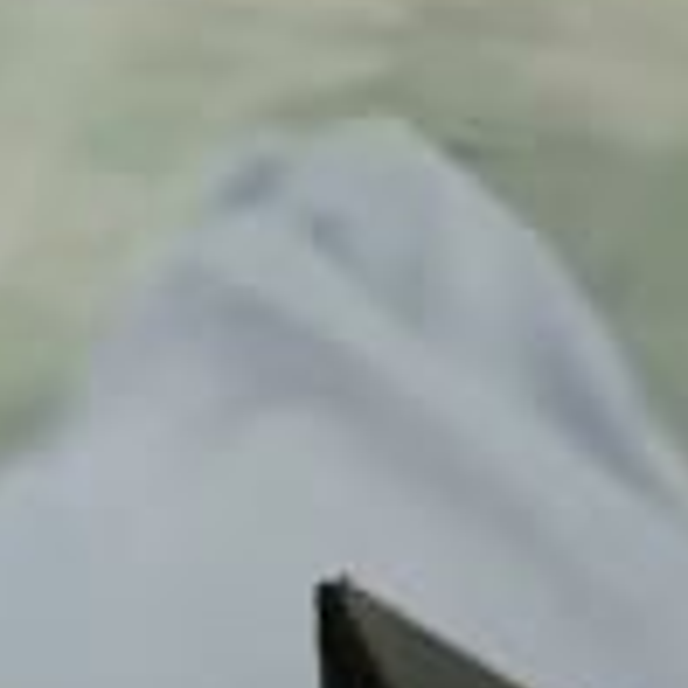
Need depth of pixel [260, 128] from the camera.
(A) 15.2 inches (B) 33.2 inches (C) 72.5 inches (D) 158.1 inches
A
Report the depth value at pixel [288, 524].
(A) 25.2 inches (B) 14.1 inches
B
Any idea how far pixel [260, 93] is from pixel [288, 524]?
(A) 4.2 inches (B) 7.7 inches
A
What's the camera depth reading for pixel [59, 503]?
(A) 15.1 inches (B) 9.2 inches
A
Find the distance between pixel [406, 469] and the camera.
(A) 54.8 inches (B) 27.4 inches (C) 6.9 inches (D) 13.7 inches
D
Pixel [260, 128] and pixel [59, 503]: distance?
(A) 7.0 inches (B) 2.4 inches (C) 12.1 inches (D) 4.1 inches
D
